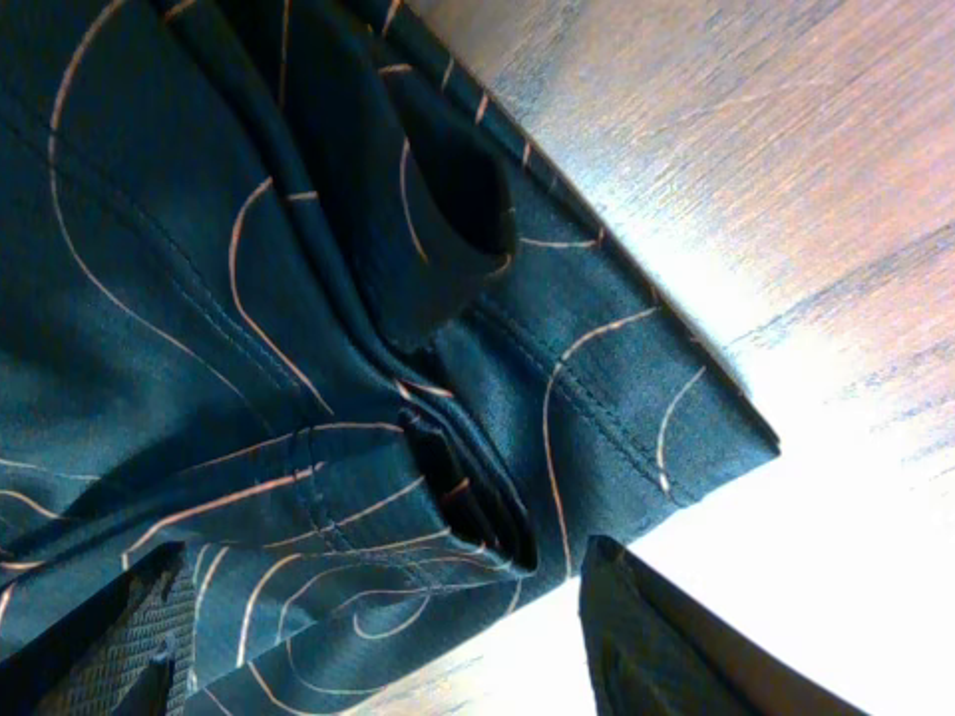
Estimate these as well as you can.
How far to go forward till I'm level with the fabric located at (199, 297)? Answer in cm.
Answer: 2.1 centimetres
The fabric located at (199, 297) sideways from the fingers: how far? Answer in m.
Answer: Left 0.028 metres
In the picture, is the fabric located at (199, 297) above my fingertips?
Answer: Yes
